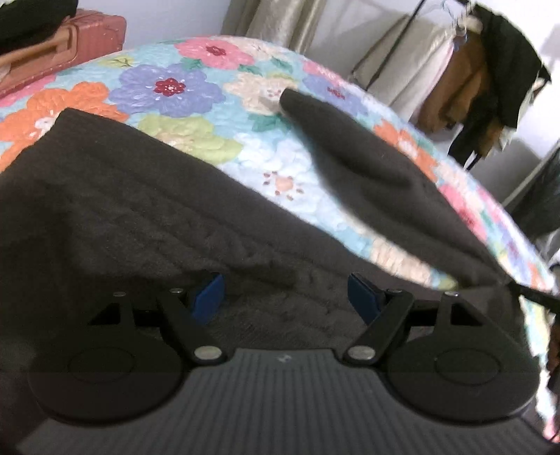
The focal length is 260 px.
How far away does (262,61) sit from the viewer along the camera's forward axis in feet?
1.509

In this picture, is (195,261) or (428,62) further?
(428,62)

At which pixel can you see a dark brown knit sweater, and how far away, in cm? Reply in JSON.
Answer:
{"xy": [140, 210], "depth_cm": 16.4}

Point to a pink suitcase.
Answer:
(70,42)

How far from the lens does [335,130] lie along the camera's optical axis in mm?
293

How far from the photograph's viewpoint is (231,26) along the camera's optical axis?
0.917m

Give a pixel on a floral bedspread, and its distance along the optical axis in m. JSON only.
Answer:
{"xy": [196, 88], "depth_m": 0.311}

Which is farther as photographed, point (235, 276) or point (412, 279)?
point (412, 279)

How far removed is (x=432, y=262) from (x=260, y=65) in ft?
1.448

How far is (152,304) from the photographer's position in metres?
0.085

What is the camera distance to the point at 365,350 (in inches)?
2.37

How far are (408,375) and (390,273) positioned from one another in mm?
197

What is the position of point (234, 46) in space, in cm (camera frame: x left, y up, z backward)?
(10.5, 36.9, -47.0)

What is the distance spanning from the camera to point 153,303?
8.6cm

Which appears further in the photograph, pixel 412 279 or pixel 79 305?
pixel 412 279

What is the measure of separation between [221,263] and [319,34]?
1.269 metres

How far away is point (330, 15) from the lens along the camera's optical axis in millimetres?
941

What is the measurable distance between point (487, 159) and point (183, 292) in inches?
55.27

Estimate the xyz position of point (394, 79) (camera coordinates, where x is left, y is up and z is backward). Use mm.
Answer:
(-371, 461, -727)

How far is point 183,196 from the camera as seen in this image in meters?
0.187
